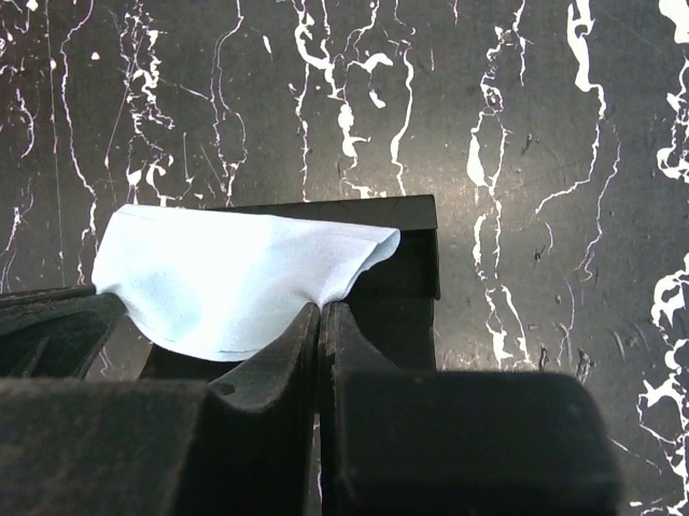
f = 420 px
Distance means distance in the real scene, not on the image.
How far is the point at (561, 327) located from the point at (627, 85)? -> 132 millimetres
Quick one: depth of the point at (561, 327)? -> 230 millimetres
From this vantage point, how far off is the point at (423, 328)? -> 230 millimetres
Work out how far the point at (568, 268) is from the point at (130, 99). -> 265 millimetres
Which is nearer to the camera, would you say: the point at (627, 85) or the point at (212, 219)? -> the point at (212, 219)
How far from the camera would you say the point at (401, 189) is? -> 233 millimetres
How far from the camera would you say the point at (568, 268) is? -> 228 millimetres
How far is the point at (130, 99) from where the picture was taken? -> 244 millimetres
